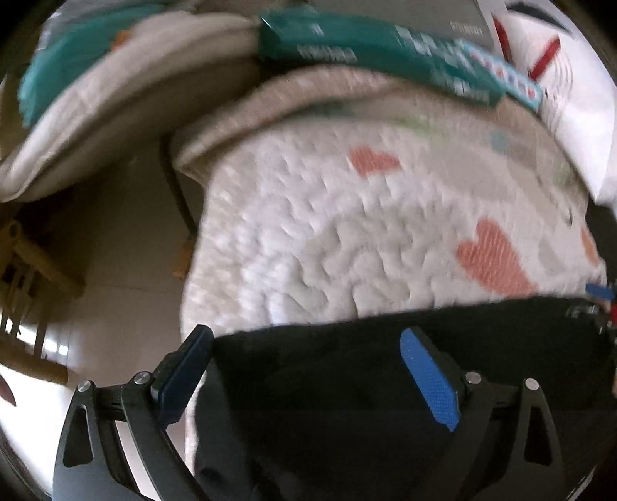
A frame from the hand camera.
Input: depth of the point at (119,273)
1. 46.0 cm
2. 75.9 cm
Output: 1
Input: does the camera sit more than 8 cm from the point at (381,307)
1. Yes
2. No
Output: 1
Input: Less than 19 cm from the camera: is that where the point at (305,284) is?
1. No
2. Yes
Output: 2
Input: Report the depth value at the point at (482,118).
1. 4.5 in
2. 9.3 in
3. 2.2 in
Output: 2
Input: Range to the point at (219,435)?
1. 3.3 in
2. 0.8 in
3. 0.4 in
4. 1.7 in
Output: 1
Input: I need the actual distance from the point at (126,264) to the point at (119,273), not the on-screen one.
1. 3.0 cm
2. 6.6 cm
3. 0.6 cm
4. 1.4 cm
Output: 1
